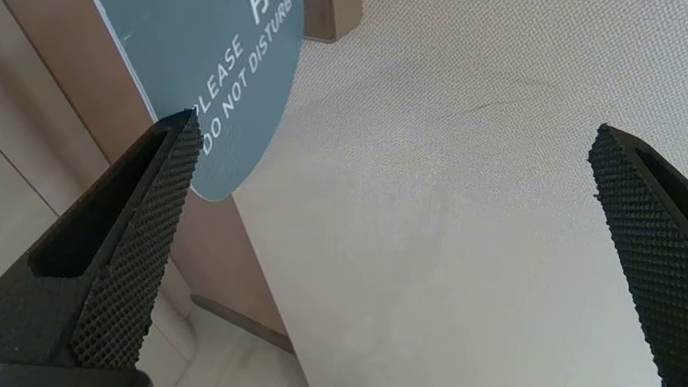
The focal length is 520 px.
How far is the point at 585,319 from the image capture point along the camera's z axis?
0.322m

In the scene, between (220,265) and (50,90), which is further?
(220,265)

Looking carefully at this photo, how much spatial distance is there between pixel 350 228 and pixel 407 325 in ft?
0.451

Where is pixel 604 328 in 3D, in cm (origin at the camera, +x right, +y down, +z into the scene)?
(16.1, 8.3, 32.1)

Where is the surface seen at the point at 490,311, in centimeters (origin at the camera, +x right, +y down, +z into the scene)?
(10.1, 8.1, 36.2)

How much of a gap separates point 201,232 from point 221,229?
60mm

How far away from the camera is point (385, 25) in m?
0.205

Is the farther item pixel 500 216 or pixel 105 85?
pixel 105 85

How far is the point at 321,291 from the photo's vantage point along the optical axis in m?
0.457

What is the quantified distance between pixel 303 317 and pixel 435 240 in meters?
0.262

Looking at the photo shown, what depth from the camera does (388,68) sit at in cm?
22.1

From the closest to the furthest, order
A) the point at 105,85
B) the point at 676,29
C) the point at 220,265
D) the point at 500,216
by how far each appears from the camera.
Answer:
1. the point at 676,29
2. the point at 500,216
3. the point at 105,85
4. the point at 220,265

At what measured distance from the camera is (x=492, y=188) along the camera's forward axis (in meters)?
0.256

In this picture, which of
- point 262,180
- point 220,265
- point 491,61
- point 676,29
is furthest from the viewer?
point 220,265

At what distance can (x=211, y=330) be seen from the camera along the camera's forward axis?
3.354 feet

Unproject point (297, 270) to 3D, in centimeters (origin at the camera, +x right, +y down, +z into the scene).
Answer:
(-4.0, 6.5, 44.3)

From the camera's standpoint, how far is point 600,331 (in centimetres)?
32.6

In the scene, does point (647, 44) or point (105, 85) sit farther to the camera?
point (105, 85)

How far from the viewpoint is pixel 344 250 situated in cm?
37.6

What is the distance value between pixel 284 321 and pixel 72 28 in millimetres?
372

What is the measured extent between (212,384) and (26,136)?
0.594 metres

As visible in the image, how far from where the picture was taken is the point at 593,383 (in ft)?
1.289
